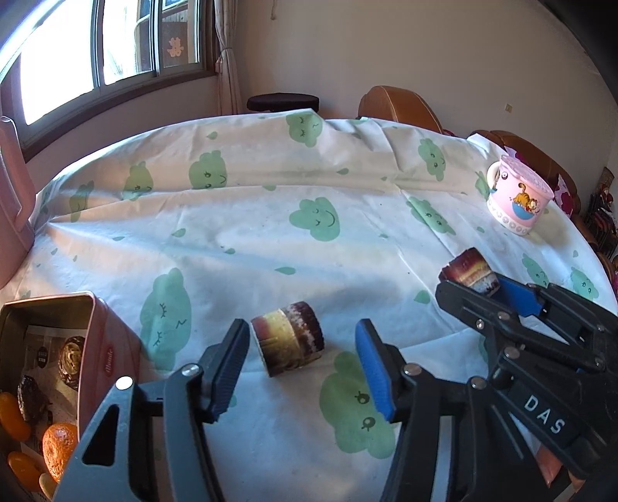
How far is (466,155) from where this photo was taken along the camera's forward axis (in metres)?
0.28

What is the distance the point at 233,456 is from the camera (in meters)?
0.08

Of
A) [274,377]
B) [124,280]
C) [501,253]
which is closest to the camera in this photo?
[274,377]

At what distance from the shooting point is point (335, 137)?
242 mm

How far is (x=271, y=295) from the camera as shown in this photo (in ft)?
0.48

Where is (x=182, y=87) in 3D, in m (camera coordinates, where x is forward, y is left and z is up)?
(1.172, 0.863, 1.269)

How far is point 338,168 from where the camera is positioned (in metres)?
0.24

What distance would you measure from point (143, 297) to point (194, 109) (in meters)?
1.89

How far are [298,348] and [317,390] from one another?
0.03 meters

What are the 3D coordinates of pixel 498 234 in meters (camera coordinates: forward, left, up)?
(0.218, -0.244, 0.037)

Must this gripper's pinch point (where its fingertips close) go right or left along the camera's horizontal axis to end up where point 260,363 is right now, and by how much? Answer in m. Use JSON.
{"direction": "left", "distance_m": 0.022}

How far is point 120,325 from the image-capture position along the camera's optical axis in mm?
101

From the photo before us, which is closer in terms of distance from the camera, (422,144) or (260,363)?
(260,363)

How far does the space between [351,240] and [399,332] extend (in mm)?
84

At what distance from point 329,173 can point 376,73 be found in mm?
2192

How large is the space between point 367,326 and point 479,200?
0.31 m

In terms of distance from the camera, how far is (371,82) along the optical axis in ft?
5.34

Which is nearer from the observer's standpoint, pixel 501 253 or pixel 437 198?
pixel 501 253

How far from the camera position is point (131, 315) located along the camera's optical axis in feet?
0.43

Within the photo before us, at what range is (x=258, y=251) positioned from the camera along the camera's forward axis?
175mm

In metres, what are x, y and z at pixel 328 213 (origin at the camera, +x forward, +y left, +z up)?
(0.214, -0.024, 0.047)

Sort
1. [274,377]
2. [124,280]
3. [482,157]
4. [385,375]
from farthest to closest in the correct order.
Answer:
[482,157] → [124,280] → [274,377] → [385,375]

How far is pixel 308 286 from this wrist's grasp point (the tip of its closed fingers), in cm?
3.1

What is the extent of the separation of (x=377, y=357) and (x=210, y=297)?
0.11 meters

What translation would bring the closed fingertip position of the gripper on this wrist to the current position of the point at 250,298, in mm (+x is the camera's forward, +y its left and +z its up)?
(15, 33, 13)

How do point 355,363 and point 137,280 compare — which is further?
point 137,280

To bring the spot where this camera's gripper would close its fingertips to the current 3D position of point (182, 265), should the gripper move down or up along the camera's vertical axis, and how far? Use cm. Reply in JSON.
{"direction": "up", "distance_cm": 3.4}
